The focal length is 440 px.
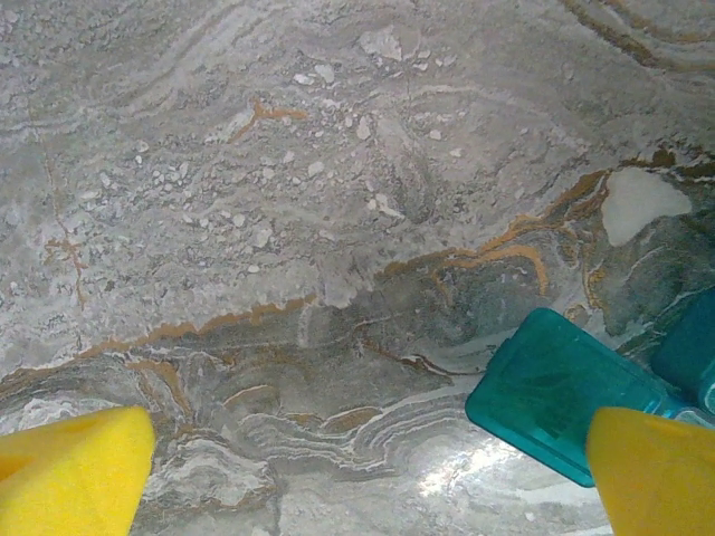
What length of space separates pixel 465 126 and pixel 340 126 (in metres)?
0.032

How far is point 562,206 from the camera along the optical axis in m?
0.111

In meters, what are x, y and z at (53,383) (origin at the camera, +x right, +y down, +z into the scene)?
(-0.090, 0.033, 0.126)

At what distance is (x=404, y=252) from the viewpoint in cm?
11.5

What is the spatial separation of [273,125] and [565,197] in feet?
0.253

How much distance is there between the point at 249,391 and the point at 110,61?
9.6cm

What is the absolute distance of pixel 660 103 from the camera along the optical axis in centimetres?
10.7

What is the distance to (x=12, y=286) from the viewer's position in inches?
4.84

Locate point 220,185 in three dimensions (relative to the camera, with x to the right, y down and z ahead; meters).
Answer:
(-0.038, -0.022, 0.116)

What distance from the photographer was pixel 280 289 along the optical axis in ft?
0.388

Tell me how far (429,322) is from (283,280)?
0.133ft

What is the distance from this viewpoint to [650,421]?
0.079 meters

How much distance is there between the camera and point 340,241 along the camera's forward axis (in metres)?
0.116

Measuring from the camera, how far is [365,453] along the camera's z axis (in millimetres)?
123

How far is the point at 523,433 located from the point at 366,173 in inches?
2.96

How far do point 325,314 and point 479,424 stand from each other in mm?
49

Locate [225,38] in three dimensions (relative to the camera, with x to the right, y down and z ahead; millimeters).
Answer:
(-35, -59, 111)

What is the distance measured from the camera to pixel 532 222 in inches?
4.42
